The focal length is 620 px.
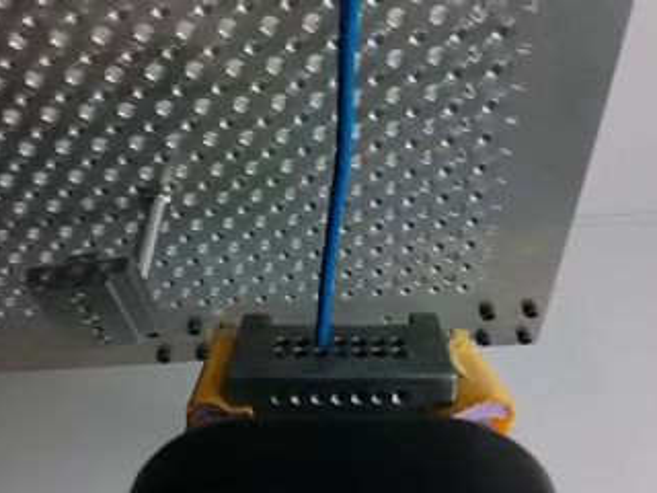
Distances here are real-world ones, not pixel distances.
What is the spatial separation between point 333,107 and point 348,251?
107mm

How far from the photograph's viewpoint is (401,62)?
1.025 feet

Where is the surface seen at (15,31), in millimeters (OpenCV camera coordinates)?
(-148, -101, 296)

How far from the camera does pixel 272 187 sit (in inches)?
14.27

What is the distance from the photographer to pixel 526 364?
957mm

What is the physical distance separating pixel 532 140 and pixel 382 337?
260 mm

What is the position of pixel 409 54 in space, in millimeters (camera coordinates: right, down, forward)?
(40, -95, 308)

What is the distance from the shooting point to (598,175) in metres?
1.02

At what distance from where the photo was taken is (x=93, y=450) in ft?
2.70

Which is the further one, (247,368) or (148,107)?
(148,107)

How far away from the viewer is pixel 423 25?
0.30 metres

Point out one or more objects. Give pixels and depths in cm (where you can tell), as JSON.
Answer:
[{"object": "blue cable", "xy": [337, 206]}, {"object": "grey block", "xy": [85, 294], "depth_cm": 25.5}, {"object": "perforated table", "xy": [15, 124], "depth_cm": 32.9}]

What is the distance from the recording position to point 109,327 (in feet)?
0.89

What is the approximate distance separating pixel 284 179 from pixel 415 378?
260mm

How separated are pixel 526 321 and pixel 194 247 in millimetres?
243

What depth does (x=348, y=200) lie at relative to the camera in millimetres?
371

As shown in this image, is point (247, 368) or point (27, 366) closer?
point (247, 368)

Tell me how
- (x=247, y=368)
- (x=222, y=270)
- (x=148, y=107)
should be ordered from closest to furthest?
(x=247, y=368)
(x=148, y=107)
(x=222, y=270)
